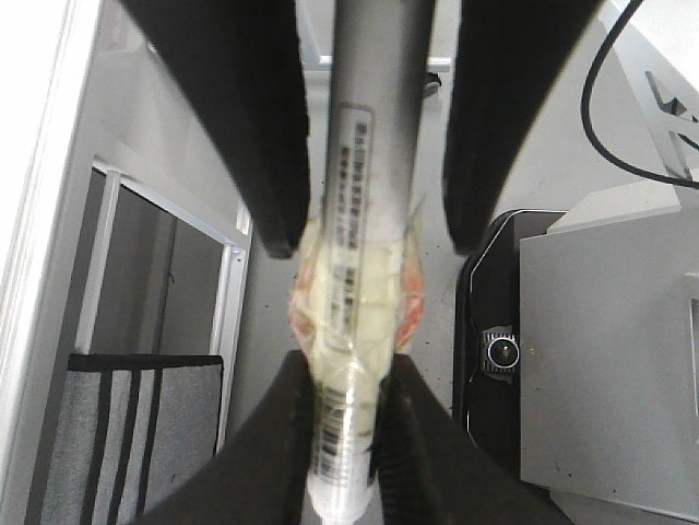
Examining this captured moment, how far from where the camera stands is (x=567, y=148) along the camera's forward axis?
109.2 cm

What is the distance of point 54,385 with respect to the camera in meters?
0.350

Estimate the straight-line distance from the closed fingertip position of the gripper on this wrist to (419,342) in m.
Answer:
0.940

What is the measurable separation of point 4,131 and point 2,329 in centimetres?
9.8

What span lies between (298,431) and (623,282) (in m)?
0.602

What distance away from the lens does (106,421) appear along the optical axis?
15.70 inches

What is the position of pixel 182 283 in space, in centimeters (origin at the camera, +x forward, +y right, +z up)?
(108.7, -33.7, -8.7)

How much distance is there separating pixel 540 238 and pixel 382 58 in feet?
2.547

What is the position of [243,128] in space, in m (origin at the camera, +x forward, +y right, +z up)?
(0.073, -0.015, 0.015)

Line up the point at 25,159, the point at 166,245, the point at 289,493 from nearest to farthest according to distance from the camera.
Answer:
the point at 289,493 → the point at 25,159 → the point at 166,245

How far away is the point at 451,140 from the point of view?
3.02 inches

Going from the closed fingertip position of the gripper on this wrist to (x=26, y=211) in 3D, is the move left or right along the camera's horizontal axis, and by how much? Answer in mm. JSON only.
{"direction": "left", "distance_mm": 164}

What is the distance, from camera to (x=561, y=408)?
0.697 metres

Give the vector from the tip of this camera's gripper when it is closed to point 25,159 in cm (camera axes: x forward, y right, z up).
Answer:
(16.3, -16.6, 7.5)

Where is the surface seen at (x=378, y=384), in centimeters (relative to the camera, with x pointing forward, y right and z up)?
(9.8, 0.5, -2.6)

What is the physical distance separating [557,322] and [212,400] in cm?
45.5

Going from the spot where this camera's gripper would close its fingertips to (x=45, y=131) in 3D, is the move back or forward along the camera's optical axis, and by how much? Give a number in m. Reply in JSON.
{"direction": "forward", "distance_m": 0.170}

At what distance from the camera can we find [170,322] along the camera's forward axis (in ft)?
3.522

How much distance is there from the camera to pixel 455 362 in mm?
994

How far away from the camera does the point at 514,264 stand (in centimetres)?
91.6

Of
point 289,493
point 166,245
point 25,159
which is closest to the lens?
point 289,493

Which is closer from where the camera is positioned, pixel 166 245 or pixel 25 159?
pixel 25 159

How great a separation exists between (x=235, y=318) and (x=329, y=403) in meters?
0.608

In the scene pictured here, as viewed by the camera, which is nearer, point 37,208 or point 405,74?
point 405,74

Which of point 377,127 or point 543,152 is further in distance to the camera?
point 543,152

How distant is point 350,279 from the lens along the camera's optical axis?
8.9cm

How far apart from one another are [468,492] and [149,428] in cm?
45.0
